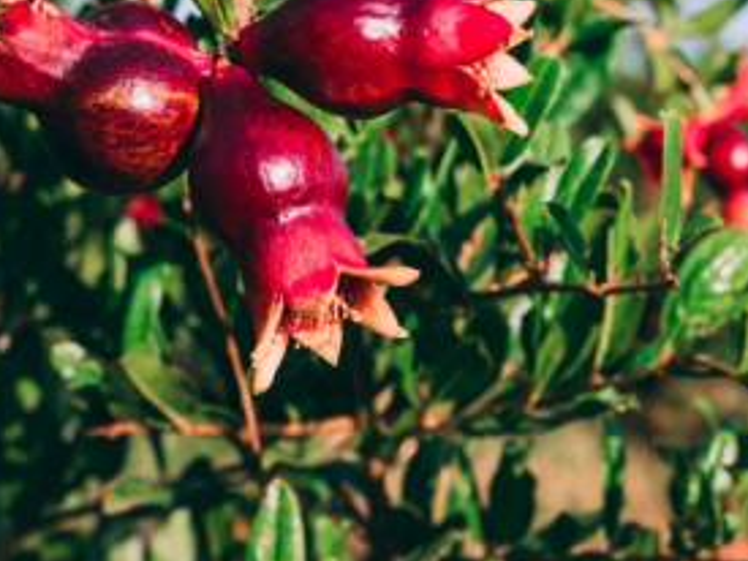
Report the depth value at the unripe pomegranate at [284, 224]. Answer in mm. Number only. Answer: 356
Looking at this photo, is the spot at [469, 20] or the twig at [227, 341] farther from where the picture was taken? Answer: twig at [227, 341]
Say how far the spot at [39, 85] is from the twig at [227, 341]. Answer in mm. Number only. Answer: 132
Camera distance of the spot at [259, 159] in mm? Number only. Answer: 354
Along the viewing direction, how far away is the spot at [39, 85] in mm? Number only. Answer: 357
How far would I have to move to get from the spot at [259, 159] to the unripe pomegranate at [284, 224] in a straight line in mm? Number only. Answer: 13
